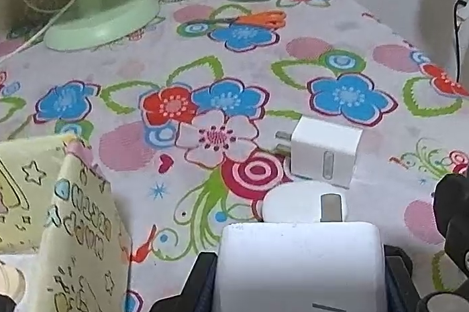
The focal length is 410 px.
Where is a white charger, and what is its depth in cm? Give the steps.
Position in the image: (323, 150)
Edges: (284, 143), (355, 158)
Size in the image = sqrt((355 - 284)^2 + (158 - 143)^2) = 73 px
Actual size ≈ 5.0 cm
Distance = focal length * actual size / size in the image = 410 * 5.0 / 73 = 28.1 cm
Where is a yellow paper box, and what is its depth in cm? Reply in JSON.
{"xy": [21, 195], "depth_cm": 19.7}
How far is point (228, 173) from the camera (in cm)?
30.4
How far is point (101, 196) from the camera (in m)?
0.204
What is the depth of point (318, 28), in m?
0.490
